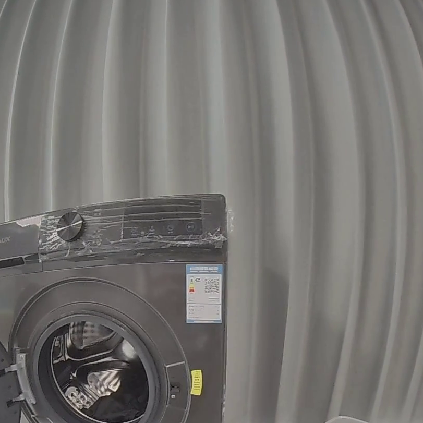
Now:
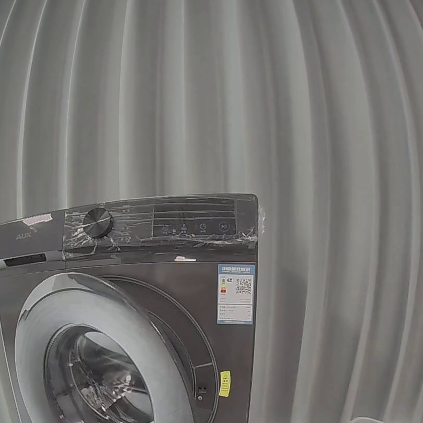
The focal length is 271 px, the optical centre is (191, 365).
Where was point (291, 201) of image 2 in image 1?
[273, 200]
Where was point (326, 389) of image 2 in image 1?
[311, 388]
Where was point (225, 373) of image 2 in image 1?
[196, 372]
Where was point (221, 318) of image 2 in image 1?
[191, 318]
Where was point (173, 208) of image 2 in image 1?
[142, 210]
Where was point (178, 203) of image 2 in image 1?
[147, 205]
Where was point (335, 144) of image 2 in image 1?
[318, 142]
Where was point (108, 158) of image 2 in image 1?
[92, 161]
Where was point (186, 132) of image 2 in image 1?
[168, 133]
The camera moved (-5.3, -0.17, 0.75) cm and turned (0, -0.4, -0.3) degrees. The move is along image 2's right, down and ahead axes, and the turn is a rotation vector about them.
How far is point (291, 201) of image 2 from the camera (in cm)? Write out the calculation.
In image 1: (273, 200)
Lens distortion: too large to triangulate
Depth ~ 80.3 cm
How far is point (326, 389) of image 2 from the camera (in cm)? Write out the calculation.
In image 1: (311, 388)
Lens distortion: too large to triangulate
Depth ~ 102.2 cm
